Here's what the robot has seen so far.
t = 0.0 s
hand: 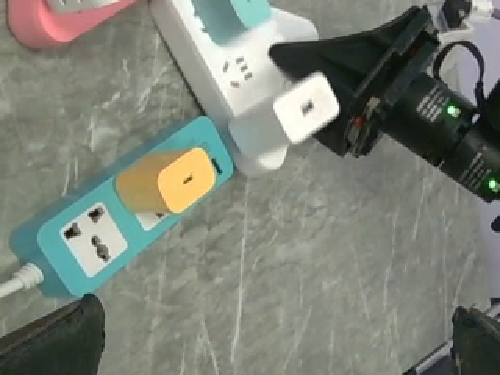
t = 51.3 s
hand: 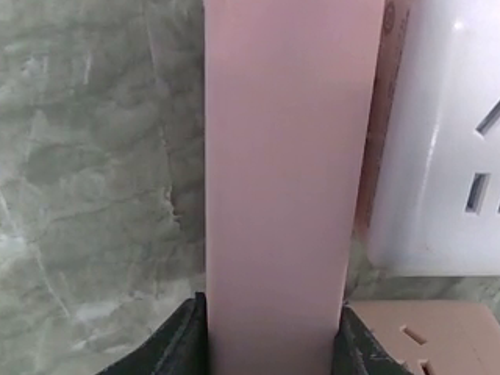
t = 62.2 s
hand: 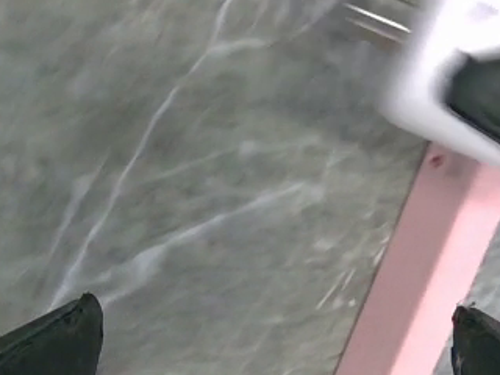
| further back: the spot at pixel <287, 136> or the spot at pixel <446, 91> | The spot at pixel <287, 136>. |
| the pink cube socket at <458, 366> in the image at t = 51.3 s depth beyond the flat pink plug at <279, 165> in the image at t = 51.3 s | 4cm. |
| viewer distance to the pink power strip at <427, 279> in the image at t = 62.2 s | 29cm. |
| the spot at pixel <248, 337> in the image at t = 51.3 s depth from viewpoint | 12cm. |
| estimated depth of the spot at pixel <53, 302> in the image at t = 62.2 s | 25cm. |
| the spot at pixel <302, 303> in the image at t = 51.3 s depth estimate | 12cm. |
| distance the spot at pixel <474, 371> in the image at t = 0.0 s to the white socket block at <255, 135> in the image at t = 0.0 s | 33cm. |
